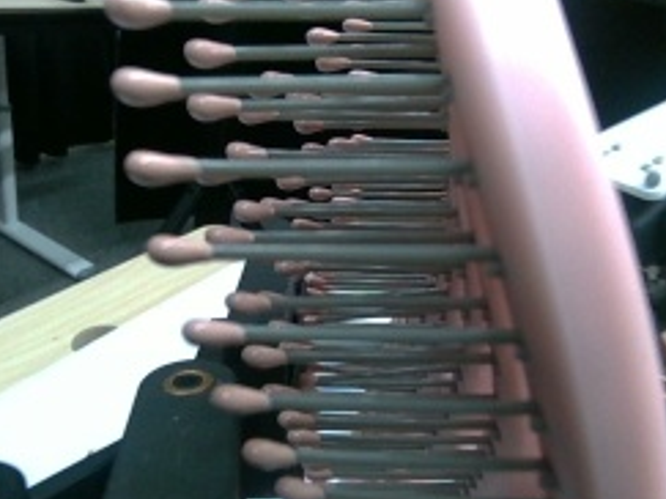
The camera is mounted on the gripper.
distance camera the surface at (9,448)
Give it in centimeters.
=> 38.5 cm from the camera.
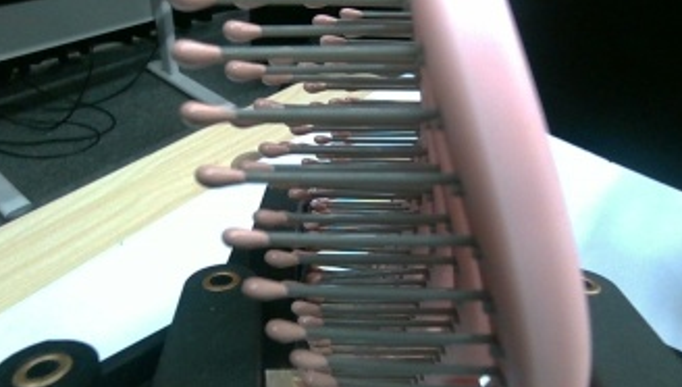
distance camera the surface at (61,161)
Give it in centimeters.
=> 137.1 cm from the camera.
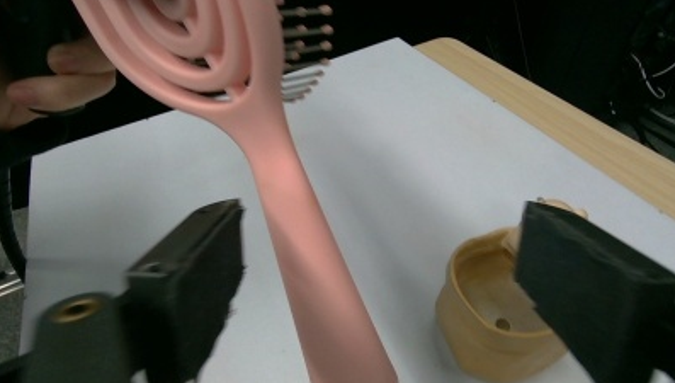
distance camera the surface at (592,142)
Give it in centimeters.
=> 39.9 cm from the camera.
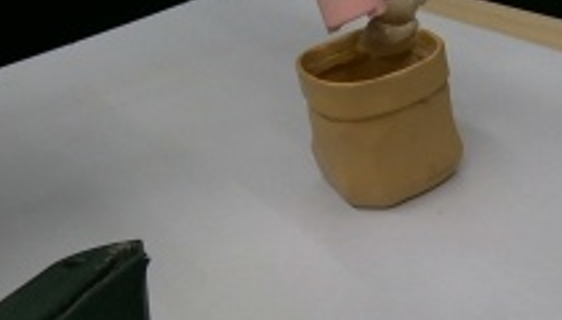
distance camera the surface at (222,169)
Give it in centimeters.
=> 38.0 cm from the camera.
